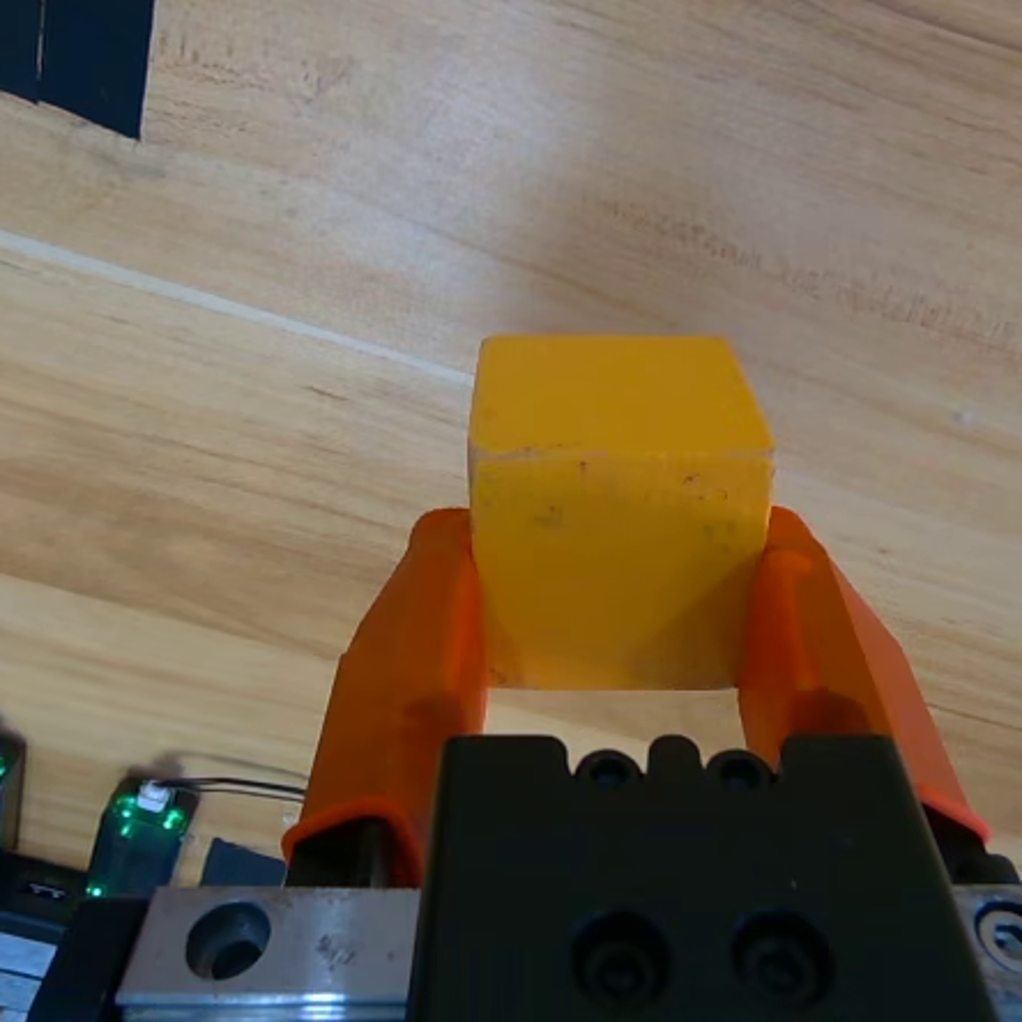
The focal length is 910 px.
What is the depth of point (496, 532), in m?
0.126
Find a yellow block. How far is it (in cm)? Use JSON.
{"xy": [620, 447], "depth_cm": 12.1}
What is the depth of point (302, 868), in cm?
8.8
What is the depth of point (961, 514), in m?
0.219
